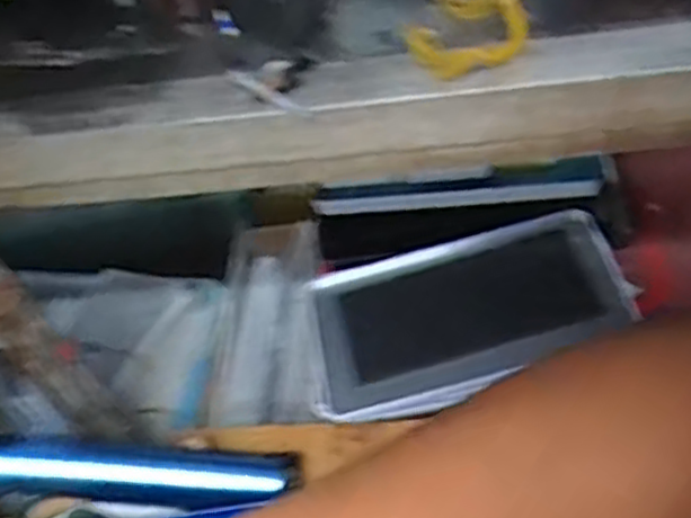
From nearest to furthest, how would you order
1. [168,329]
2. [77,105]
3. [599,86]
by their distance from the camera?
[599,86], [77,105], [168,329]

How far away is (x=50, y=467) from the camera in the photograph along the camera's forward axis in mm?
420

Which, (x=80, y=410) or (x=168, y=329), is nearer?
(x=80, y=410)

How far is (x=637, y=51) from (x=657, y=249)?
26.6 centimetres

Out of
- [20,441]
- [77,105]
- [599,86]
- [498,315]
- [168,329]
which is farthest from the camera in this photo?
[168,329]

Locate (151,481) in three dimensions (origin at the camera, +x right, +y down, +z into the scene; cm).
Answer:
(-9.7, 11.1, 42.4)

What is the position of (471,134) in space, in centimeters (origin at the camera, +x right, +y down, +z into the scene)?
(4.5, -4.5, 30.0)

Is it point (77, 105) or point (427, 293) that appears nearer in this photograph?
point (77, 105)

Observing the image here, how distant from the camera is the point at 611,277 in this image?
0.47m

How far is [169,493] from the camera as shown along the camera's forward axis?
1.390 feet

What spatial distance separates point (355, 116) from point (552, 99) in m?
0.07

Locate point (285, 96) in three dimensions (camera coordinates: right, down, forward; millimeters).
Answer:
(-21, -58, 301)

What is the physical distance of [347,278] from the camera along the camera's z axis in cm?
51.0

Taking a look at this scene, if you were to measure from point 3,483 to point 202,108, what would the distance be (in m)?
0.23

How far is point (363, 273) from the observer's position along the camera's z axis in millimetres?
512

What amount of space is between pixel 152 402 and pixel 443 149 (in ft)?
1.24

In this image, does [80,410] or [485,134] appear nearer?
[485,134]

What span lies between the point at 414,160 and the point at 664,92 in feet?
0.30

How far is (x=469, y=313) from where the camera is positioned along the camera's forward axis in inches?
18.90

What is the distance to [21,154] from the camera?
0.32m

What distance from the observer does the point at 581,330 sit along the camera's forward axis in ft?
1.50

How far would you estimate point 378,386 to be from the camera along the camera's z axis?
464mm

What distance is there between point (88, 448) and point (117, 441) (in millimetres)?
22
